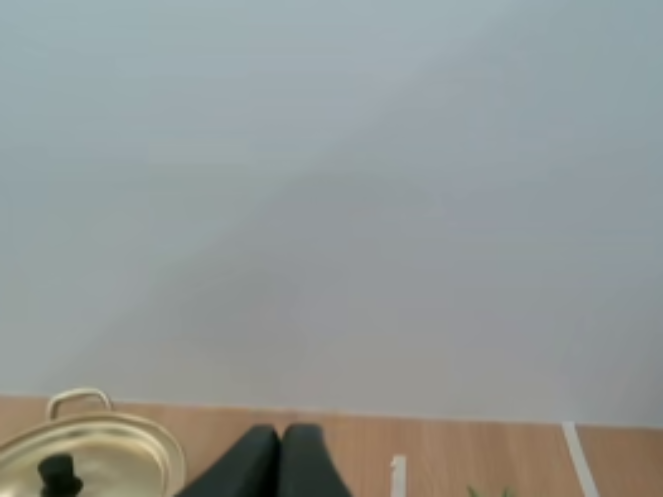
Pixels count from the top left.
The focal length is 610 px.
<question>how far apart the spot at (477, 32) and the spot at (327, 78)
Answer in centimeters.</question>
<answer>11.7 centimetres</answer>
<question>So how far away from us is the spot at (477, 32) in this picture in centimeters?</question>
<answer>45.1 centimetres</answer>
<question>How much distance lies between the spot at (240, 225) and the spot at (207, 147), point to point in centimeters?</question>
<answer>7.3 centimetres</answer>
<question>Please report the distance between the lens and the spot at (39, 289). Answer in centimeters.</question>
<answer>59.9 centimetres</answer>
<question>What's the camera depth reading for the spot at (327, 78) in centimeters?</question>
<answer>48.0 centimetres</answer>
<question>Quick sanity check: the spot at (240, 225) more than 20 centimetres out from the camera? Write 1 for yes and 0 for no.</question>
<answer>1</answer>
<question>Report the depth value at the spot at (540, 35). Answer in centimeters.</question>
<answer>44.7 centimetres</answer>
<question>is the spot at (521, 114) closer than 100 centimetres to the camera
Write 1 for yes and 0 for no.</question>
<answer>1</answer>
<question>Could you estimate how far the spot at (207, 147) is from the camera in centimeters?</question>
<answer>51.5 centimetres</answer>
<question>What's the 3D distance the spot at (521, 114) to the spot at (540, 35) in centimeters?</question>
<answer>5.8 centimetres</answer>
